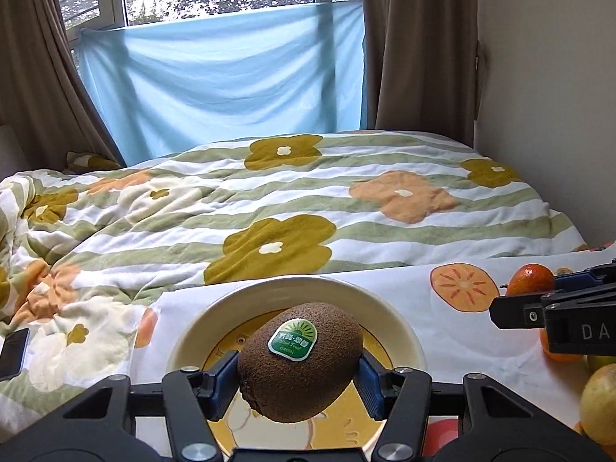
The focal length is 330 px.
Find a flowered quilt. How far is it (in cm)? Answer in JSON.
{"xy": [71, 258], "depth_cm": 74.1}
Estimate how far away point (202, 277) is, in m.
0.653
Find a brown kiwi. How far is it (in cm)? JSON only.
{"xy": [289, 391], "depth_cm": 12.0}
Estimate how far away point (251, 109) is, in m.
1.336
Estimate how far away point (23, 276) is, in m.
0.627
